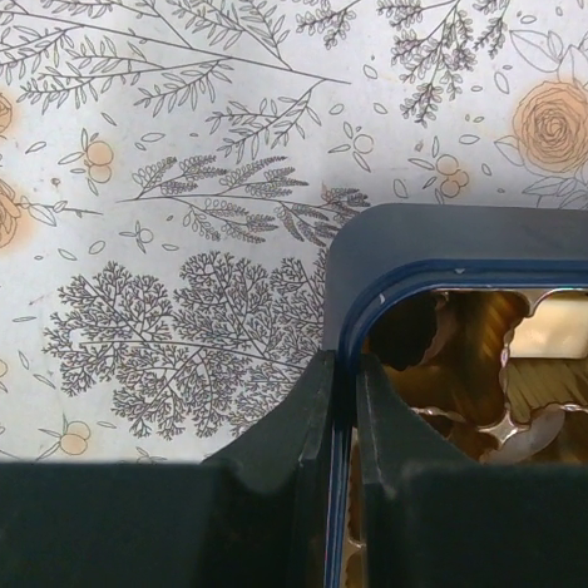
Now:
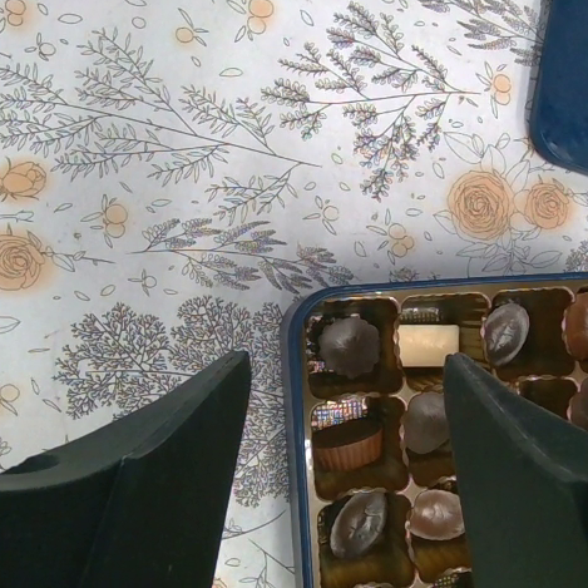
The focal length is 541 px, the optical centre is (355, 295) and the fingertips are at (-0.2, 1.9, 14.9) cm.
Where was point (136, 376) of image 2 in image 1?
[136, 347]
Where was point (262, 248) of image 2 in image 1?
[279, 191]
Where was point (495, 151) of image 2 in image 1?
[578, 53]
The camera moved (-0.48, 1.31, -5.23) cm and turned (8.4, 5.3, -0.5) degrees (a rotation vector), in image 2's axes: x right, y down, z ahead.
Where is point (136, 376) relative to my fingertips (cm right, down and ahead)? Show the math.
In image 1: (136, 347)
Lens distortion: small
Corrected for the turn = (136, 347) rotated by (-8.4, -5.3, 0.5) degrees = (68, 431)
Disparity in x = 68 − 136 = -68 px
Pixels from centre = 68 − 355 = -287 px
Depth = (focal length × move right − pixels from centre × move ahead) ÷ disparity = (541 × (-0.48) − (-287) × (-5.23)) ÷ (-68) = (-259.68 − 1501.01) ÷ (-68) = -1760.69 ÷ (-68) = 25.9 cm
Right of the camera = (x − centre x) × depth ÷ focal length = (136 − 355) × 25.9 ÷ 541 = -10.5 cm
Down from the camera = (y − centre y) × depth ÷ focal length = (376 − 295) × 25.9 ÷ 541 = 3.9 cm
From the fingertips = (right, down, depth) − fingertips = (-10.5, 3.9, 25.9) − (-0.2, 1.9, 14.9) = (-10.3, 2.0, 11.0) cm
Is that point where the fingertips would close? no
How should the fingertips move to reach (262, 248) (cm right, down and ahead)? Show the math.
In image 1: (279, 191)
Lens distortion: small
Corrected for the turn = (279, 191) rotated by (-8.4, -5.3, 0.5) degrees = (229, 270)
Disparity in x = 229 − 262 = -33 px
Pixels from centre = 229 − 355 = -126 px
Depth = (focal length × move right − pixels from centre × move ahead) ÷ disparity = (541 × (-0.48) − (-126) × (-5.23)) ÷ (-33) = (-259.68 − 658.98) ÷ (-33) = -918.66 ÷ (-33) = 27.8 cm
Right of the camera = (x − centre x) × depth ÷ focal length = (262 − 355) × 27.8 ÷ 541 = -4.8 cm
Down from the camera = (y − centre y) × depth ÷ focal length = (248 − 295) × 27.8 ÷ 541 = -2.4 cm
From the fingertips = (right, down, depth) − fingertips = (-4.8, -2.4, 27.8) − (-0.2, 1.9, 14.9) = (-4.6, -4.3, 12.9) cm
Is that point where the fingertips would close? no
